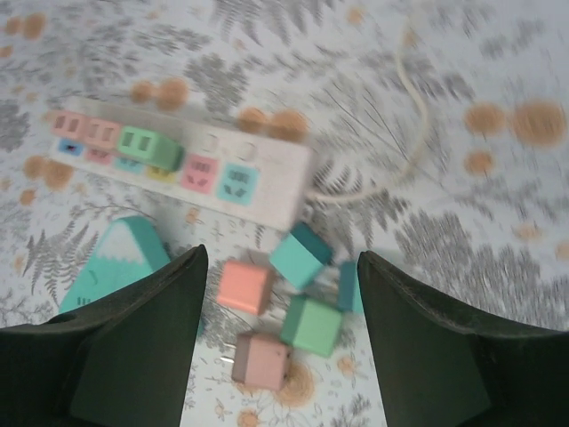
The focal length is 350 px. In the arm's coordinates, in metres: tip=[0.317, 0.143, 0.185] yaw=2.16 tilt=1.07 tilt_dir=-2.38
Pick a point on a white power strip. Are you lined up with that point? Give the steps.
White power strip: pixel (255, 178)
Going straight down, the gripper lands at: (338, 266)
Error right in the image ≈ -0.070 m
Error up in the image ≈ 0.078 m
Image right, in the arm's axes = (cos(yaw), sin(yaw)) = (cos(2.16), sin(2.16)) = (-0.556, 0.831)
Image up, in the arm's axes = (-sin(yaw), cos(yaw)) = (-0.831, -0.556)
Move = error right · image right + error up · image up = -0.070 · (-0.556, 0.831) + 0.078 · (-0.831, -0.556) = (-0.026, -0.102) m
Goal = tip + move = (0.317, 0.143) + (-0.026, -0.102) = (0.291, 0.041) m
Length of the move = √((-0.026)² + (-0.102)²) = 0.105 m
Lined up (within 0.02 m)? 0.105 ≥ 0.02, so no
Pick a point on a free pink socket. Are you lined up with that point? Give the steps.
Free pink socket: pixel (245, 284)
Going straight down, the gripper lands at: (338, 266)
Error right in the image ≈ -0.080 m
Error up in the image ≈ -0.015 m
Image right, in the arm's axes = (cos(yaw), sin(yaw)) = (cos(2.16), sin(2.16)) = (-0.556, 0.831)
Image up, in the arm's axes = (-sin(yaw), cos(yaw)) = (-0.831, -0.556)
Move = error right · image right + error up · image up = -0.080 · (-0.556, 0.831) + (-0.015) · (-0.831, -0.556) = (0.057, -0.058) m
Goal = tip + move = (0.317, 0.143) + (0.057, -0.058) = (0.374, 0.085) m
Length of the move = √(0.057² + (-0.058)²) = 0.081 m
Lined up (within 0.02 m)? 0.081 ≥ 0.02, so no
